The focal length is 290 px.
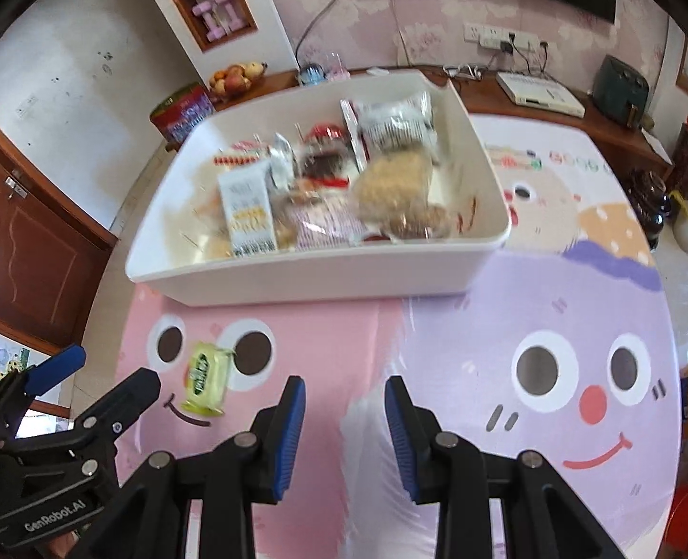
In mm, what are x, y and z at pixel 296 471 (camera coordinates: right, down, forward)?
(-38, 147, 189)

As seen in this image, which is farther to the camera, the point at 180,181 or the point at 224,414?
the point at 180,181

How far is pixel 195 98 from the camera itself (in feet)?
2.633

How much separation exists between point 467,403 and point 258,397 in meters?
0.168

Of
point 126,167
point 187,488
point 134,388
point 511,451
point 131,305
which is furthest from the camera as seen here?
point 126,167

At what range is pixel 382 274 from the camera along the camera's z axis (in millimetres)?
193

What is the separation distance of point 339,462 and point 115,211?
7.313 ft

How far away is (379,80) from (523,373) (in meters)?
0.324

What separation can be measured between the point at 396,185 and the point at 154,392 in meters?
0.226

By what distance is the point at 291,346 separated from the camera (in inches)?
9.39

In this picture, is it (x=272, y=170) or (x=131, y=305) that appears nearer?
(x=272, y=170)

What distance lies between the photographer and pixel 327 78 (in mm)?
973

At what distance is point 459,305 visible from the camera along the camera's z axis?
0.732 feet

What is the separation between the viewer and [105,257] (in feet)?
4.982

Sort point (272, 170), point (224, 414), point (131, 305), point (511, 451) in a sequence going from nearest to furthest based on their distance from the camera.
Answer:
point (511, 451) → point (224, 414) → point (272, 170) → point (131, 305)

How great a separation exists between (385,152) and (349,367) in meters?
0.217

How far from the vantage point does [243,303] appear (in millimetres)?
255

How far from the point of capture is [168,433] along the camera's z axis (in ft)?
0.737

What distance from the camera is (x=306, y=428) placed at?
204mm

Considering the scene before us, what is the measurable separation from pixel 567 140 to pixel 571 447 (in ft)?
1.255

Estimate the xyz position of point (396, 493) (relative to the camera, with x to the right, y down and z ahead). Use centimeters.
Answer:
(3.9, 15.3, 16.7)

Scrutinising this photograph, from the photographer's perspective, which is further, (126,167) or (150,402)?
(126,167)

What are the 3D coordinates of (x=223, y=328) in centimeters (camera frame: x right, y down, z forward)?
(-11.7, 4.6, 26.3)
